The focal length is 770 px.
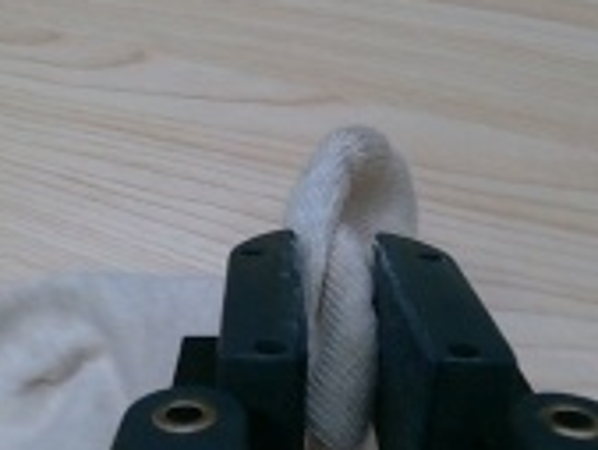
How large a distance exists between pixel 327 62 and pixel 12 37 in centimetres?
10.6

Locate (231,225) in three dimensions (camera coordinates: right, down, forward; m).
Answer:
(-0.018, 0.000, 0.199)

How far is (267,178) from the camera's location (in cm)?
20.9

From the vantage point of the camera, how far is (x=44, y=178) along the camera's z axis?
0.696 ft

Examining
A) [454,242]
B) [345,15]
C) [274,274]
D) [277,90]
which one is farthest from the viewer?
[345,15]

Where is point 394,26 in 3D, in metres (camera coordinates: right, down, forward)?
(0.030, -0.062, 0.249)

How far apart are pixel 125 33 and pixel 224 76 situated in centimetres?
4.1

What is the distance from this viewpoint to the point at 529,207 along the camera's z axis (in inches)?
7.82

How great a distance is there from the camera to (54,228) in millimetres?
201

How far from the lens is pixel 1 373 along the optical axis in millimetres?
169

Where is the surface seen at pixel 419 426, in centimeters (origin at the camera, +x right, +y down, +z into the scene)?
(1.2, 2.1, 7.8)

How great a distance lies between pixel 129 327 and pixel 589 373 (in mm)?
102

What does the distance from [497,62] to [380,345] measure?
161mm

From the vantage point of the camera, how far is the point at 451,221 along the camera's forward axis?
19.6 centimetres

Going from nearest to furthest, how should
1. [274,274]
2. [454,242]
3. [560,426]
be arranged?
1. [560,426]
2. [274,274]
3. [454,242]

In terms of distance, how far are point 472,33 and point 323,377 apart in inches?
6.96

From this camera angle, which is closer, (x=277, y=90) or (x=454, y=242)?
(x=454, y=242)

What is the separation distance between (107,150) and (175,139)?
0.019 meters

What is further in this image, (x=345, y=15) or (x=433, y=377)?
(x=345, y=15)

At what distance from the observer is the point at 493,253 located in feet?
0.622

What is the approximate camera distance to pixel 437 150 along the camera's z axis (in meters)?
0.213

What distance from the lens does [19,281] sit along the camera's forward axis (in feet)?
0.618
